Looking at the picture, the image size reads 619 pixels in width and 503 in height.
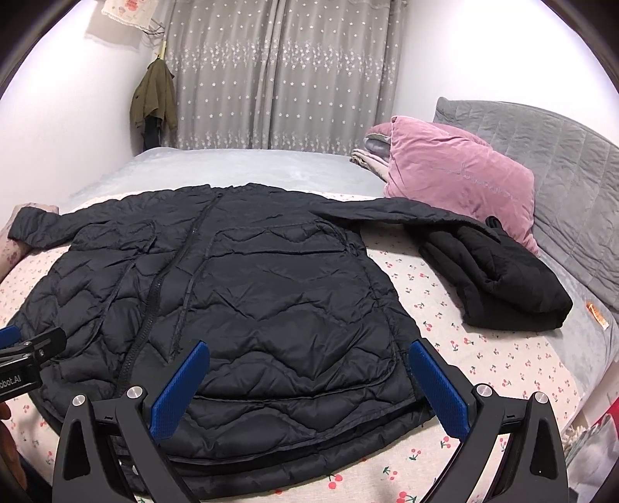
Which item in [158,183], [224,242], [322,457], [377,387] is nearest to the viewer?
[322,457]

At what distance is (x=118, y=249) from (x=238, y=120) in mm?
2093

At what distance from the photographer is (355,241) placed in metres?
0.414

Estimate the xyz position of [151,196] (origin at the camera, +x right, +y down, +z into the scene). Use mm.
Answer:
(-401, -184, 483)

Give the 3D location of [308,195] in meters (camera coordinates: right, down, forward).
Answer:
(-0.007, -0.166, 0.523)

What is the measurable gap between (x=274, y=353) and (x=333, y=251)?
0.751 feet

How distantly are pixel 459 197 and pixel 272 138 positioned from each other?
1948mm

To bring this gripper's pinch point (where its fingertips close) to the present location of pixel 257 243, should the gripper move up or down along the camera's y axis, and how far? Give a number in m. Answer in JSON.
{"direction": "up", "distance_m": 0.079}

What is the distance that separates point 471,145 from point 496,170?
126 millimetres

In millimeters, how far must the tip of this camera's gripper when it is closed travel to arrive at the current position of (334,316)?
119

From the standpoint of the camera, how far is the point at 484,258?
307 millimetres

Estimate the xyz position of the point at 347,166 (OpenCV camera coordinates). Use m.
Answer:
(0.189, -0.538, 1.166)

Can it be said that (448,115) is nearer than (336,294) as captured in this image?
No

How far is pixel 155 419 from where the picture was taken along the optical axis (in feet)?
0.172

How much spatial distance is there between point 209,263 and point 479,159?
0.861m

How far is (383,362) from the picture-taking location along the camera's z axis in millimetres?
196

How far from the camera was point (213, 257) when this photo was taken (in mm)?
339

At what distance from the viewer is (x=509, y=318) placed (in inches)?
10.56

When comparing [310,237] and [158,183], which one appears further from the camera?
[158,183]

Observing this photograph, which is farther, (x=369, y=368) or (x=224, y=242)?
(x=224, y=242)

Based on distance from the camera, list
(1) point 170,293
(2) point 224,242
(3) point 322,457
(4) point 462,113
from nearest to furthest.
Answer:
(3) point 322,457 < (1) point 170,293 < (2) point 224,242 < (4) point 462,113

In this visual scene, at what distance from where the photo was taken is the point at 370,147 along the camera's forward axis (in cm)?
121.7

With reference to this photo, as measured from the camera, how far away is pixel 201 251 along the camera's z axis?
13.59 inches

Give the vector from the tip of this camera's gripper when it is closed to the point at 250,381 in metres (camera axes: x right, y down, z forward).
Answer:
(-0.048, 0.051, 0.041)

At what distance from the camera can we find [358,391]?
0.575 feet

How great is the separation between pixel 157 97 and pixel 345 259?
2235 millimetres

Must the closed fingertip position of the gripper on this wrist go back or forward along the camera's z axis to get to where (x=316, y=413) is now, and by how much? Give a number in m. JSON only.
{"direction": "forward", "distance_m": 0.029}
